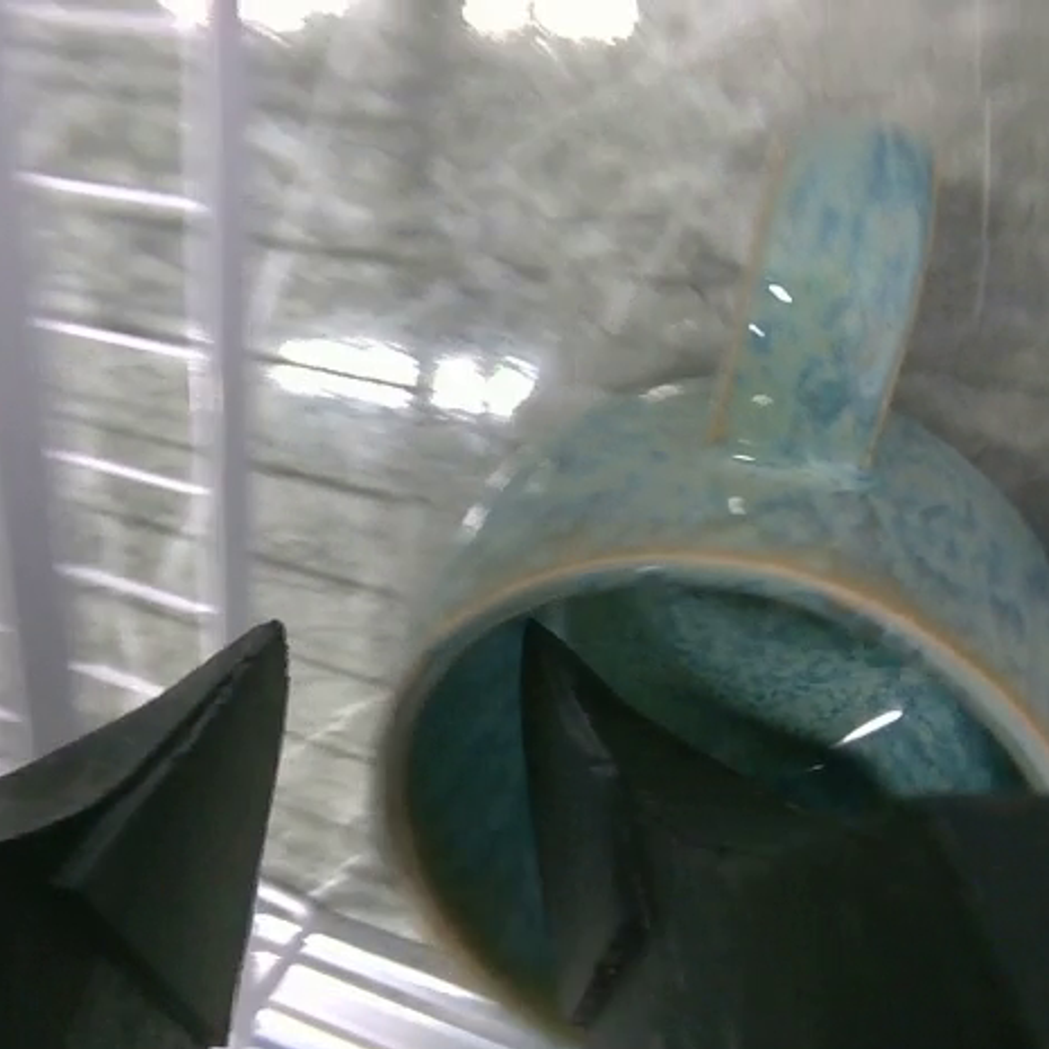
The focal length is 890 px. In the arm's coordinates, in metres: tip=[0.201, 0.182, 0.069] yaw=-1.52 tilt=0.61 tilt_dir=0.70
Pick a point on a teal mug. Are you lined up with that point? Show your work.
Teal mug: at (761, 551)
Going straight down, the gripper lands at: (515, 518)
Gap right in the picture ~ 0.055 m
Gap up in the picture ~ 0.035 m (as if seen from straight overhead; perspective puts the point's pixel below the landing spot)
Picture right, in the arm's axes = (cos(yaw), sin(yaw)) = (cos(-1.52), sin(-1.52)) = (0.051, -0.999)
Picture up, in the arm's axes = (-sin(yaw), cos(yaw)) = (0.999, 0.051)
Move = gap right * picture right + gap up * picture up = 0.055 * (0.051, -0.999) + 0.035 * (0.999, 0.051) = (0.038, -0.053) m
Target = tip + move = (0.201, 0.182) + (0.038, -0.053) = (0.239, 0.129) m
Distance to move = sqrt(0.038**2 + (-0.053)**2) = 0.065 m
Lined up (within 0.02 m)? 0.065 >= 0.02, so no
